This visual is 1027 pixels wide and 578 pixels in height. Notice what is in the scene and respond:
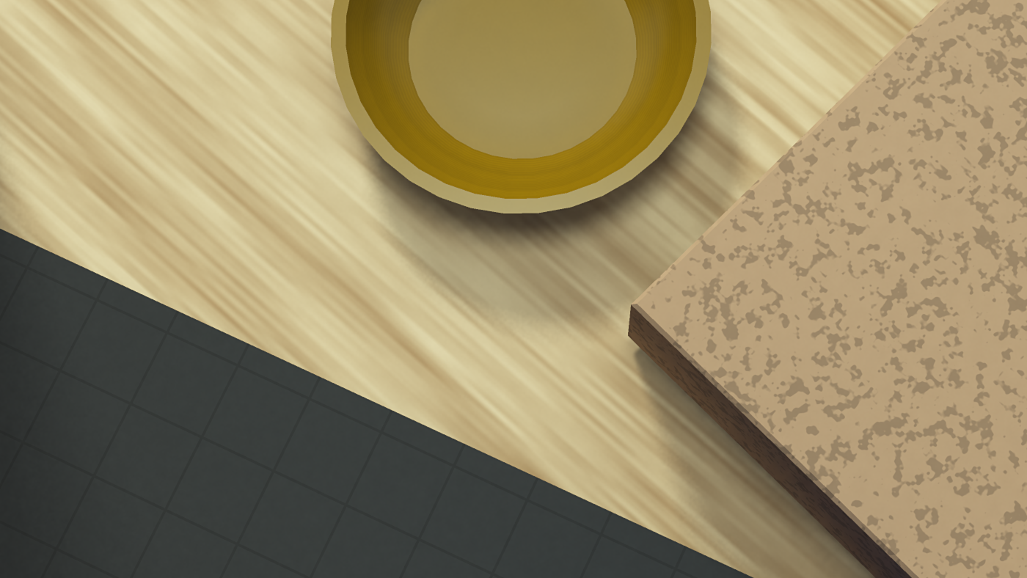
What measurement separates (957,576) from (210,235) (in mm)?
165

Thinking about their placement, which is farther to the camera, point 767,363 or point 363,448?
point 363,448

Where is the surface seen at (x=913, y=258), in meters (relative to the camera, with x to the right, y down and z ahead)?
(0.075, -0.006, 0.429)

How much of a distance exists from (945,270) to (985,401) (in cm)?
2.6

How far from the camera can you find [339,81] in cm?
45.8

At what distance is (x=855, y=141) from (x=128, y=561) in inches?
6.48

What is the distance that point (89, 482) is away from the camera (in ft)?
1.497

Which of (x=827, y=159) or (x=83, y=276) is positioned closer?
(x=827, y=159)

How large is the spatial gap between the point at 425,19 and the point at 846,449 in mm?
128

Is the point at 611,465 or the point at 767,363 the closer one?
the point at 767,363

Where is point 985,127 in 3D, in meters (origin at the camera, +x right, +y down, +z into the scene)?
(0.090, -0.031, 0.434)

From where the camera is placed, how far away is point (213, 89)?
18.72 inches

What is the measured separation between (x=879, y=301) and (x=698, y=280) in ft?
0.112

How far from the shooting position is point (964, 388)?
0.424 metres

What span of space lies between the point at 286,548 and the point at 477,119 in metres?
0.095

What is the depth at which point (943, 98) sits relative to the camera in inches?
17.16

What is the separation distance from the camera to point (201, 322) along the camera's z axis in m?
0.463

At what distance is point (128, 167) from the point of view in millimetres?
472

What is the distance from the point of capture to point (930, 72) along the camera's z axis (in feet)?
1.434

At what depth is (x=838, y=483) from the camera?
420 millimetres

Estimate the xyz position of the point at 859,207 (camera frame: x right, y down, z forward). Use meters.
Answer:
(0.065, -0.015, 0.432)
